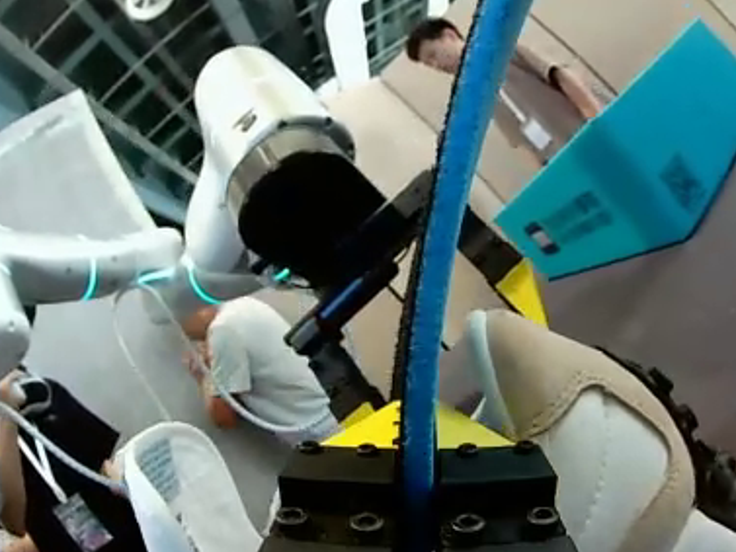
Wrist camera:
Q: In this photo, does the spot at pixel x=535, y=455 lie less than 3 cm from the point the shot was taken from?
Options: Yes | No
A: No
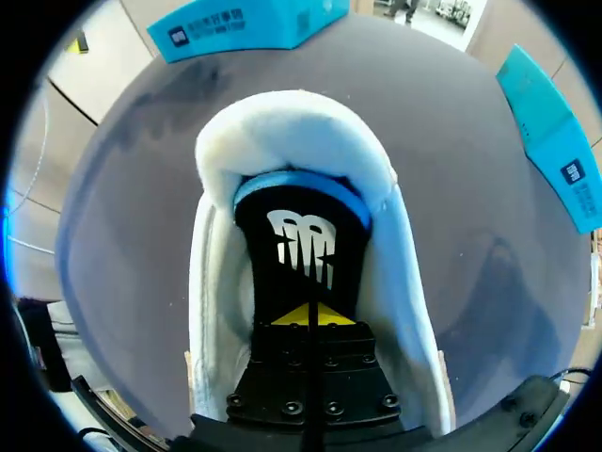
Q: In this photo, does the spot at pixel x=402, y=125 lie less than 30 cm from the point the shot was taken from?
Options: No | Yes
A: Yes
